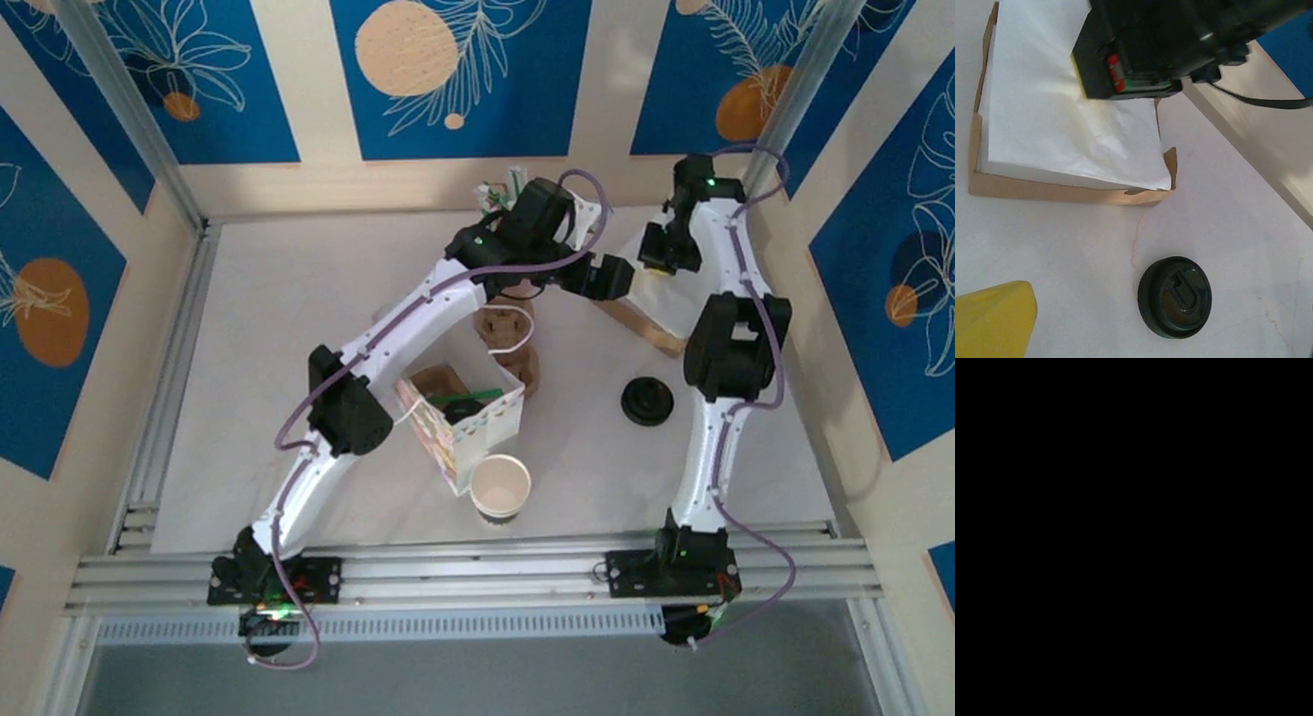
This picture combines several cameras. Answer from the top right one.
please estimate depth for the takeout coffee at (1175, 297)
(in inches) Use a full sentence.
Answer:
Seen from the camera, the takeout coffee at (1175, 297) lies at a depth of 12.8 inches.
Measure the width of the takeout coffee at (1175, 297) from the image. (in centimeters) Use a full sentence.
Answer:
The width across the takeout coffee at (1175, 297) works out to 8.6 centimeters.
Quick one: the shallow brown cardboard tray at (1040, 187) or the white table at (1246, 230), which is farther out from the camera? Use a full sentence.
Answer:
Comparing the white table at (1246, 230) with the shallow brown cardboard tray at (1040, 187), the object at greater depth is the white table.
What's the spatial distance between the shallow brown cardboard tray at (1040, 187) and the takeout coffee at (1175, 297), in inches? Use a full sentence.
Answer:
The shallow brown cardboard tray at (1040, 187) and the takeout coffee at (1175, 297) are 7.1 inches apart.
